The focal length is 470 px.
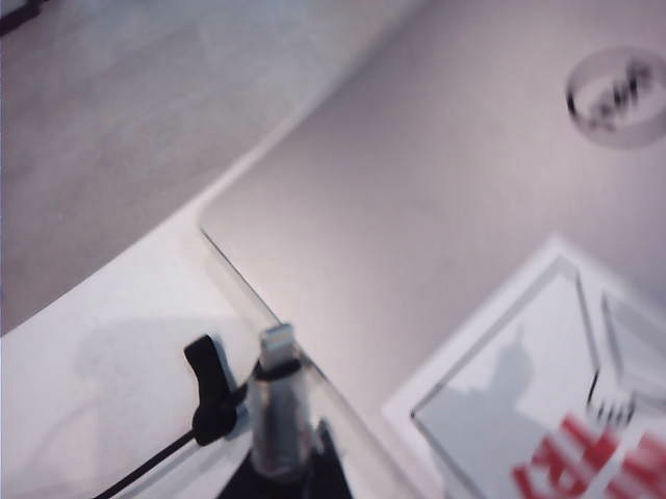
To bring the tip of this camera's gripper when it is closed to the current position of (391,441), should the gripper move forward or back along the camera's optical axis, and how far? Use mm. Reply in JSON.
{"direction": "forward", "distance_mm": 70}

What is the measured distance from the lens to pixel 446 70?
0.226 meters

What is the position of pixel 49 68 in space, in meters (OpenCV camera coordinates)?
(-1.054, -0.660, 1.708)

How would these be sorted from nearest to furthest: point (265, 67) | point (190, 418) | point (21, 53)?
point (190, 418)
point (265, 67)
point (21, 53)

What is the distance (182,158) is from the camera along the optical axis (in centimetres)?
129.3

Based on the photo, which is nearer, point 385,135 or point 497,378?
point 497,378

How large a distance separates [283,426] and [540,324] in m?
0.120

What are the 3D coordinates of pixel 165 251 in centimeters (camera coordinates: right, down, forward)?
(-9.6, 0.0, 25.8)

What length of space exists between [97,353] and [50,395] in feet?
0.097

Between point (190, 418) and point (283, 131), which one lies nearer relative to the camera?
point (190, 418)

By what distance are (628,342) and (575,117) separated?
0.094 metres

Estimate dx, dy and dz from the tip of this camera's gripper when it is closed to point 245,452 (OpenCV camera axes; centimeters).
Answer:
(-3.1, 4.6, 10.3)

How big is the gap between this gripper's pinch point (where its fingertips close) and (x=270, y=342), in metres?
0.023

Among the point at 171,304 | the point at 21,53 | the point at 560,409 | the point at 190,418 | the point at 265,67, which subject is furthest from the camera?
the point at 21,53

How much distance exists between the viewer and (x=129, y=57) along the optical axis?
1.581 metres

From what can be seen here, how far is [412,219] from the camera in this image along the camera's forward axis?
0.652ft

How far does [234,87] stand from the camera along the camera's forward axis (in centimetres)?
135.6

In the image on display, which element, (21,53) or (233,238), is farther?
(21,53)

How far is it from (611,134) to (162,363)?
22.1 centimetres

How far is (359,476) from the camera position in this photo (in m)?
0.182

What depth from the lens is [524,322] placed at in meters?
0.169

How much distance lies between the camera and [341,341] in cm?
18.5

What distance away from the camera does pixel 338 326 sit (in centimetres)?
18.8

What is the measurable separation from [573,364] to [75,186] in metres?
1.497

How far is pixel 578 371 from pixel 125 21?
1.952 metres

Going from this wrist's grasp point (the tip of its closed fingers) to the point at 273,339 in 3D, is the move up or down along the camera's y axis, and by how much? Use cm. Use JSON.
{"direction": "up", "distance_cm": 2.2}

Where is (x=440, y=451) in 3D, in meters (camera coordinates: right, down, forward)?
(0.033, 0.068, 0.160)
